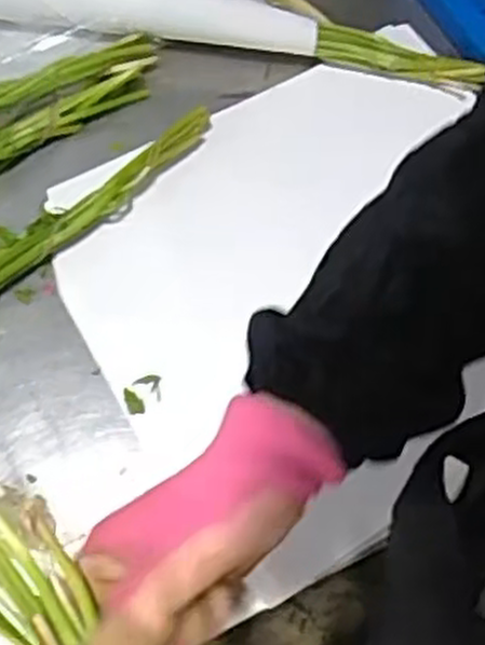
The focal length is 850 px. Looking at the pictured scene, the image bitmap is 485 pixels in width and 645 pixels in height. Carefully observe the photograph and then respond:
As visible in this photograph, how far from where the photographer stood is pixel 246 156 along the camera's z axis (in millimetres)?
781

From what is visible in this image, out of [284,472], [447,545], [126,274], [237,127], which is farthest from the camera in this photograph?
[237,127]

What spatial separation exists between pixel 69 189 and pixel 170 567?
0.473m

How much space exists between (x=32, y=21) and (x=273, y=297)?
13.92 inches

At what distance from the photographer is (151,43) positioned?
30.57 inches

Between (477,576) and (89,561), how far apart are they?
213mm

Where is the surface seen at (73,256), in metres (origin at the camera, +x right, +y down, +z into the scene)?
(-0.140, -0.056, 0.691)

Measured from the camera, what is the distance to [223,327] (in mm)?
717

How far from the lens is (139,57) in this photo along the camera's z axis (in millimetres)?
774

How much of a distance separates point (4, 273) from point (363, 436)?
391mm

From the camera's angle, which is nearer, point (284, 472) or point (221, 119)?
point (284, 472)

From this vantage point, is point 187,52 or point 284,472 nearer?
point 284,472

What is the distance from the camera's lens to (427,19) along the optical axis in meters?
0.827

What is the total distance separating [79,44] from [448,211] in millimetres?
510

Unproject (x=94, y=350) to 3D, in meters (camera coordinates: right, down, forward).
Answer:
(-0.118, 0.021, 0.669)

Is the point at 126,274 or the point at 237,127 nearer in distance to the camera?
the point at 126,274

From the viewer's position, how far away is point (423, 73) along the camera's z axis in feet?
2.515

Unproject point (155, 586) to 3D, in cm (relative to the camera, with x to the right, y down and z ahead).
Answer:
(-3.3, 9.6, 32.0)

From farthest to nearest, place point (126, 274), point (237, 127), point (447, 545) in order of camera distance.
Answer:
1. point (237, 127)
2. point (126, 274)
3. point (447, 545)

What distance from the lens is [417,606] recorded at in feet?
1.608

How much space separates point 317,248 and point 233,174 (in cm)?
10.4

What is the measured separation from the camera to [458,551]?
0.486 meters

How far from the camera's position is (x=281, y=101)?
78.5cm
